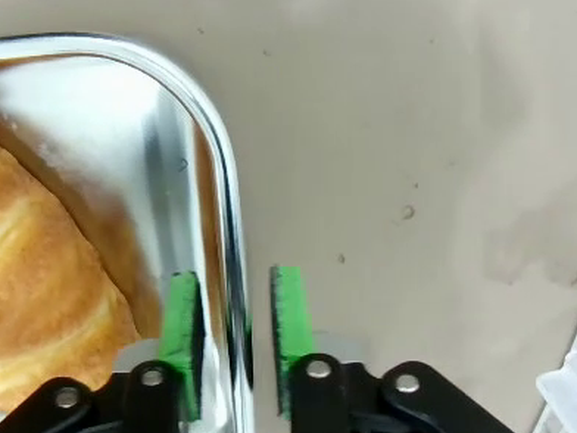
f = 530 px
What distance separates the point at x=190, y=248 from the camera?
Roughly 169 mm.
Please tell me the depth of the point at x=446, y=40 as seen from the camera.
It's roughly 146 mm from the lens.
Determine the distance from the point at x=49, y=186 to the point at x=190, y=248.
Approximately 49 mm.
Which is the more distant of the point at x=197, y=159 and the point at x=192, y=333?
The more distant is the point at x=197, y=159.
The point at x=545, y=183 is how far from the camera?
I'd say 172 mm.
